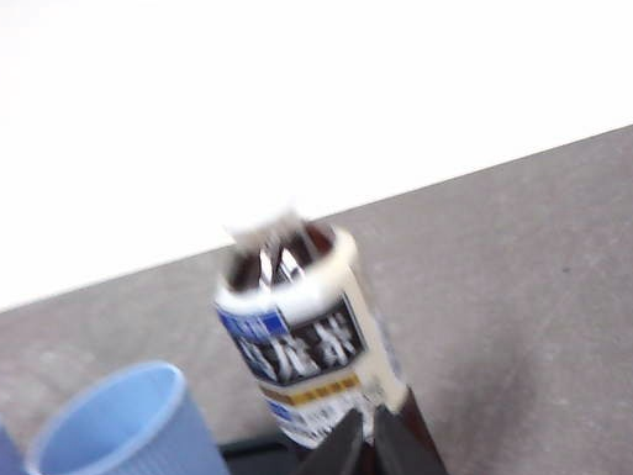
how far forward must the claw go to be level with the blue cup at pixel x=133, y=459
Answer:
11 centimeters more.
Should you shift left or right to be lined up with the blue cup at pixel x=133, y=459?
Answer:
left
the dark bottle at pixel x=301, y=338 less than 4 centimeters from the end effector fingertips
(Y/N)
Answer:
N
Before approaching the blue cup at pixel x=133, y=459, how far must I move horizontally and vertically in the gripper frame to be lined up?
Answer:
Move the gripper 11 centimeters to the left and 9 centimeters down.
